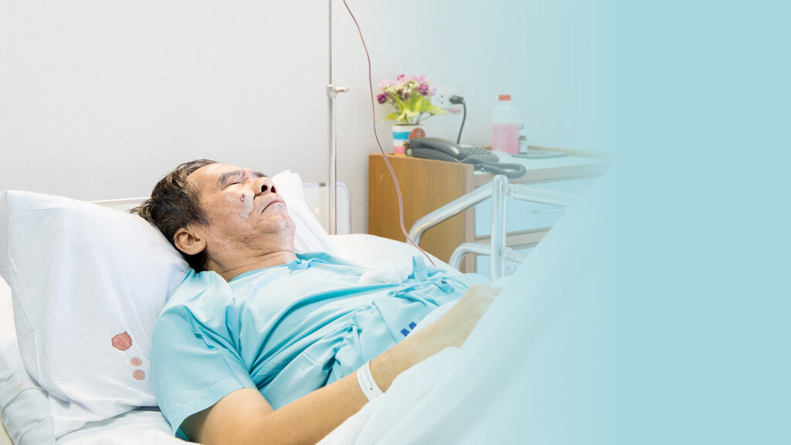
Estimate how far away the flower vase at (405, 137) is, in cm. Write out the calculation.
Endpoints: (392, 136), (425, 136)
Physical span ≈ 13.3 cm
Span in the image = 425 - 392 = 33 px
Focal length ≈ 660 px
Distance from the camera = focal length × physical span / span in the image = 660 × 13.3 / 33 = 266.0 cm
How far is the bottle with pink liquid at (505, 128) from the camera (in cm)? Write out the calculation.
Endpoints: (505, 94), (505, 153)
Physical span ≈ 24.0 cm
Span in the image = 153 - 94 = 59 px
Distance from the camera = focal length × physical span / span in the image = 660 × 24.0 / 59 = 268.5 cm
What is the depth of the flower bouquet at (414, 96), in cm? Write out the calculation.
Endpoints: (377, 103), (430, 82)
Physical span ≈ 22.4 cm
Span in the image = √((430 - 377)² + (103 - 82)²) = 57 px
Distance from the camera = focal length × physical span / span in the image = 660 × 22.4 / 57 = 259.4 cm
